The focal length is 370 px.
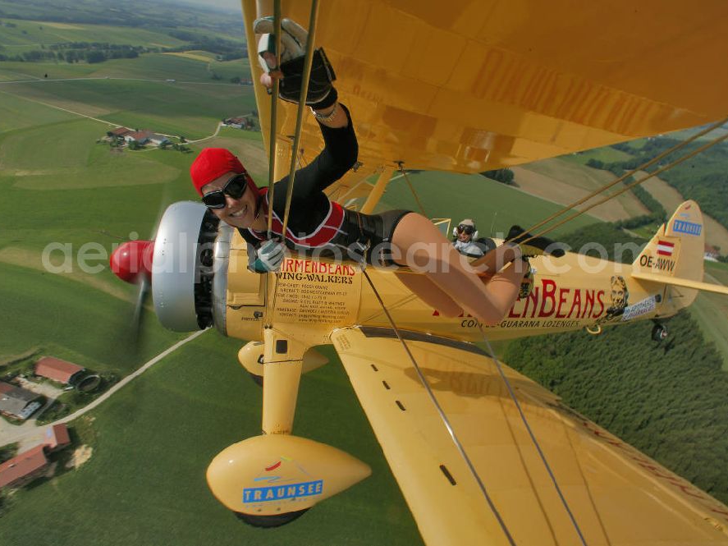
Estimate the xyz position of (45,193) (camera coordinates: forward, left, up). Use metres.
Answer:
(10.02, 8.92, 2.22)

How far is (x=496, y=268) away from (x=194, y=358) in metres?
4.53

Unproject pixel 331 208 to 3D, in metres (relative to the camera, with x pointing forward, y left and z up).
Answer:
(2.25, 0.20, 0.39)

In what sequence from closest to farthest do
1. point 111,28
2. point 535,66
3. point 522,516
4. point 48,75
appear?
1. point 535,66
2. point 522,516
3. point 48,75
4. point 111,28

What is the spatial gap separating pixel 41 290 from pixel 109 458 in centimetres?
389

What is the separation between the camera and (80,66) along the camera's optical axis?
105 ft

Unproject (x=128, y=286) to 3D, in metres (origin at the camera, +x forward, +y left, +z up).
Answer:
(6.42, 4.19, -0.25)

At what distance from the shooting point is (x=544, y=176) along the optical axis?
20.6m

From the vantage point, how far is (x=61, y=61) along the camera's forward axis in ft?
109

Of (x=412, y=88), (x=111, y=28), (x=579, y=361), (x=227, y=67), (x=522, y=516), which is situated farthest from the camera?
(x=111, y=28)

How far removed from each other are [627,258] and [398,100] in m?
10.8

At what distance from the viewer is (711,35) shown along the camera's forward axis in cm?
123

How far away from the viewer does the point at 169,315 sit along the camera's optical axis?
3579mm

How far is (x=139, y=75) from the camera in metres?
31.9

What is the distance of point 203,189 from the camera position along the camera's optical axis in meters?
1.80

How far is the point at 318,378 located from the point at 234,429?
4.46ft

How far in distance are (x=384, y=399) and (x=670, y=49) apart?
110 inches

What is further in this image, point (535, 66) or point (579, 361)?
point (579, 361)

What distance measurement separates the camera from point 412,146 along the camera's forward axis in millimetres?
3020

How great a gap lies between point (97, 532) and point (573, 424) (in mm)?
4668

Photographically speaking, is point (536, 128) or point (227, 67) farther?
point (227, 67)

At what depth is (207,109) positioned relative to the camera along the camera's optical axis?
80.4 feet

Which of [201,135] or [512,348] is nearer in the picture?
[512,348]
